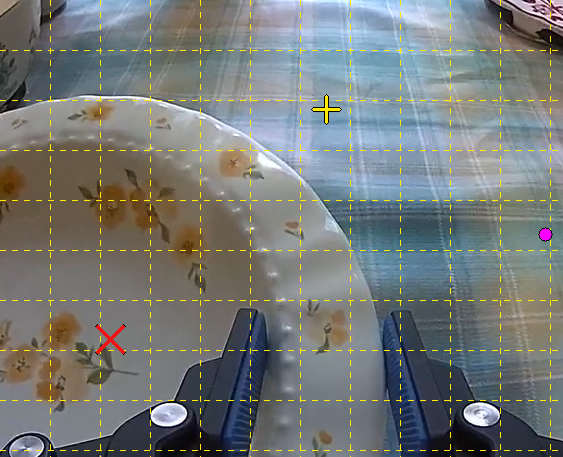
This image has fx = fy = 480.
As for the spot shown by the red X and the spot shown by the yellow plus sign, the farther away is the spot shown by the yellow plus sign.
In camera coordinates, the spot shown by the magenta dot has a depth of 18 centimeters.
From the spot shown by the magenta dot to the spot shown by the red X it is 18 centimeters.
